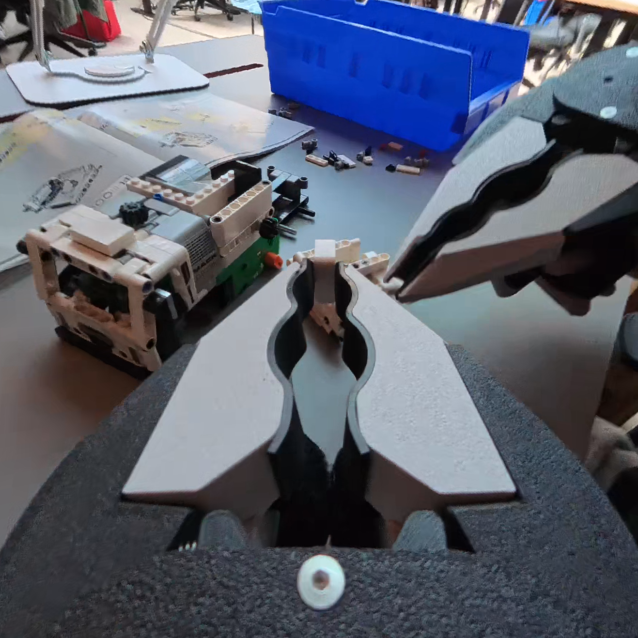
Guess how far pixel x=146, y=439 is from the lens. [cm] 7.4 centimeters
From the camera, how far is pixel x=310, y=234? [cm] 31.5 centimeters
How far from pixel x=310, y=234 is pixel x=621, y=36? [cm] 363.3 centimeters
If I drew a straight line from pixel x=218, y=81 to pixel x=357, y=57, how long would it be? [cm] 23.3 centimeters
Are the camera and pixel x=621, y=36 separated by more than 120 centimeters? yes
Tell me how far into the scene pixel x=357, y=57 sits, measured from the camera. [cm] 43.4 centimeters
